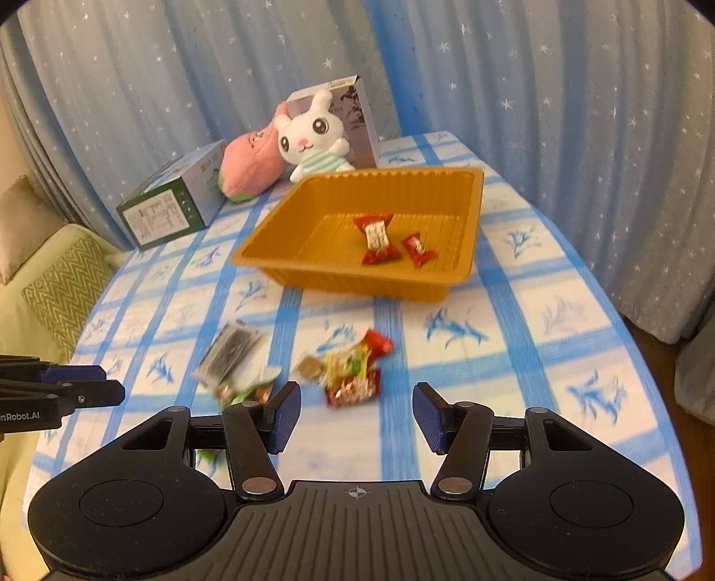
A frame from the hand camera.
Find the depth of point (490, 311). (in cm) 31.6 cm or so.
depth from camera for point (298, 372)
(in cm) 31.5 cm or so.
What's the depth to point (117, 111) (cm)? Roughly 79.7 cm from the viewpoint.
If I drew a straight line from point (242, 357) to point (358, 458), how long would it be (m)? The distance is about 0.181 m.
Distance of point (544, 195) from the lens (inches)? It's roughly 28.3 in from the lens.
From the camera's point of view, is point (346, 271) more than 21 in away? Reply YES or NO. NO
